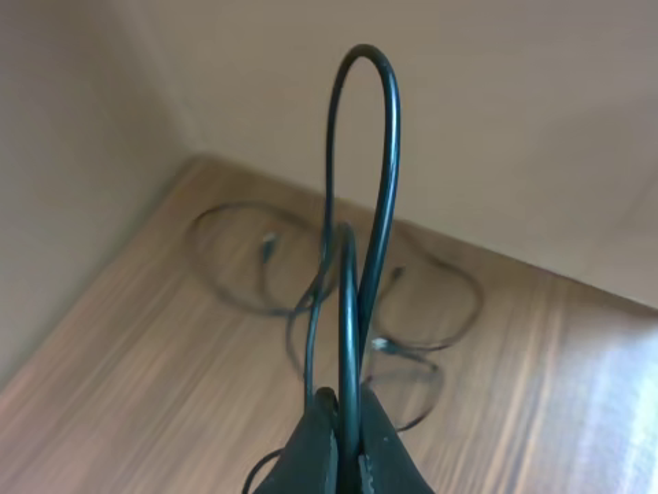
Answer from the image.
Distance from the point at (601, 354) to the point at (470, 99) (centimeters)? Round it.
Around 36 cm
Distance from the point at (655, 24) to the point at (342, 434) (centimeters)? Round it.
Around 39 cm
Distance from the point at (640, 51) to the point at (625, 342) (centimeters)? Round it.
Around 37 cm
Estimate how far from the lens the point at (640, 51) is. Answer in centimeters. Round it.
Around 33 cm
